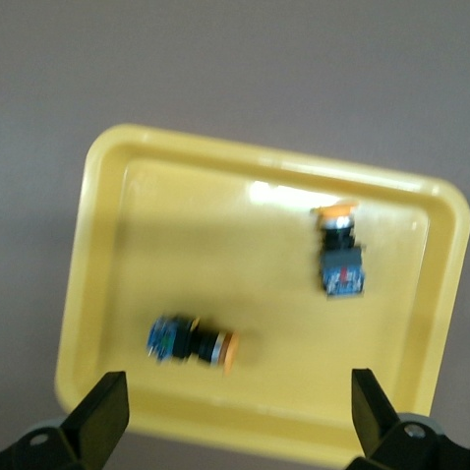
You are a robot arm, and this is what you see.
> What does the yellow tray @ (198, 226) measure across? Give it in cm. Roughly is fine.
33 cm
